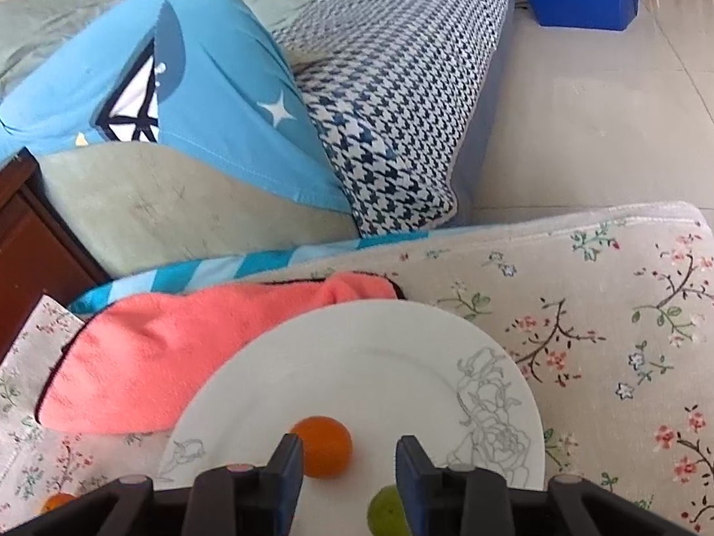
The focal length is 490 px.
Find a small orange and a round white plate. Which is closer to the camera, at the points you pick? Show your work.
Small orange: pixel (327, 439), depth ≈ 22.7 cm
Round white plate: pixel (389, 368), depth ≈ 26.2 cm
Comparison: 22.7 < 26.2
Closer: small orange
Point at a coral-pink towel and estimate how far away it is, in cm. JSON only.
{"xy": [138, 362], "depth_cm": 32.3}
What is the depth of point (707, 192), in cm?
65.9
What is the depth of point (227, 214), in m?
0.398
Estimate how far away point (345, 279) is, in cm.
31.0
